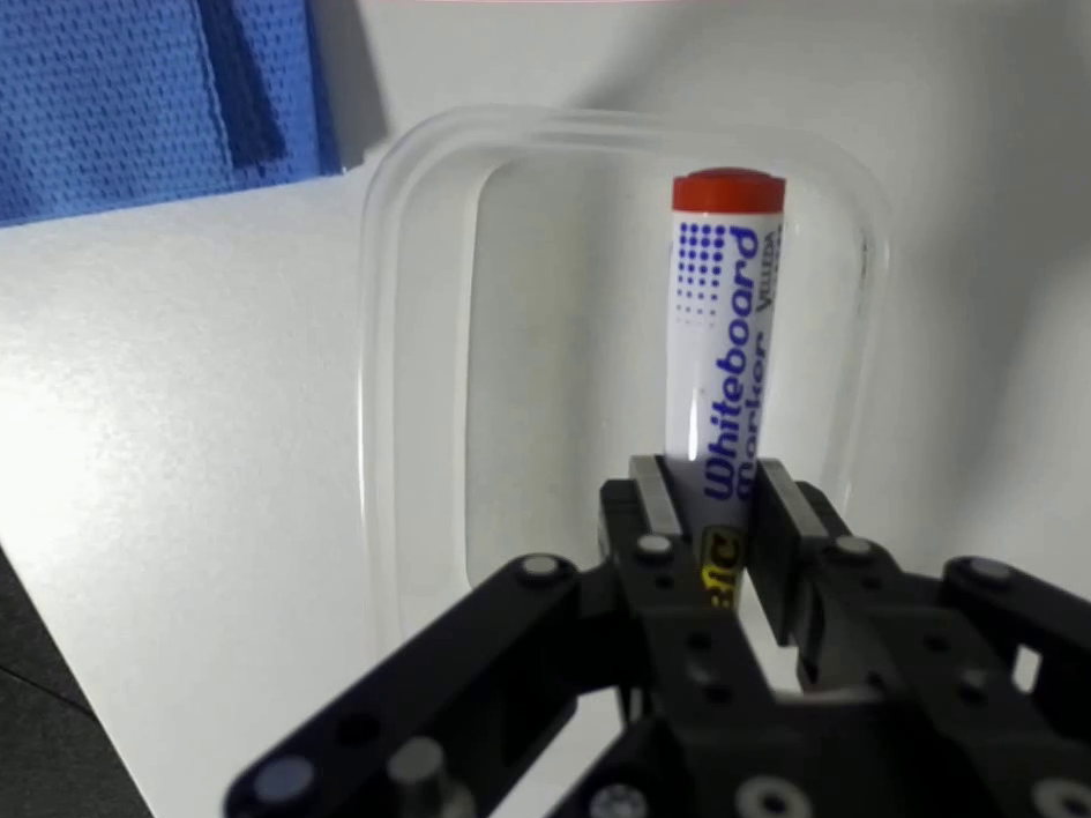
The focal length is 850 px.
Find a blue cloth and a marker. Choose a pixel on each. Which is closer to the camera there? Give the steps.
Blue cloth: at (32, 108), depth ≈ 22.2 cm
Marker: at (725, 198), depth ≈ 14.0 cm
Depths: 14.0 < 22.2
Closer: marker
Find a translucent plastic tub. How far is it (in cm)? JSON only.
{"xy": [520, 194], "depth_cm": 22.9}
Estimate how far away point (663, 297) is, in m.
0.237
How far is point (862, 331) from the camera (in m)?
0.236
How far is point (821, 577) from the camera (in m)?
0.125
